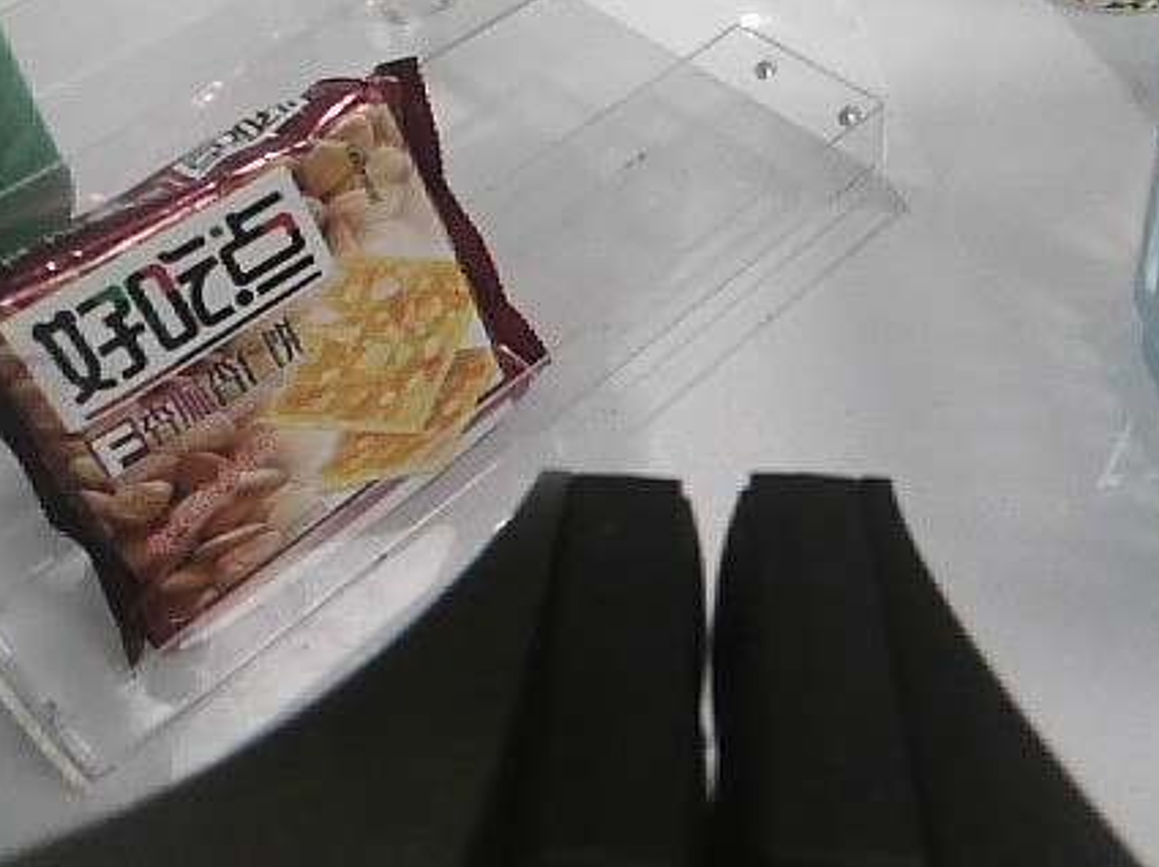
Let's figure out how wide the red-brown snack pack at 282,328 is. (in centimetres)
14 cm wide.

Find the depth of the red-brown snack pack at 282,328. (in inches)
Its depth is about 15 in.

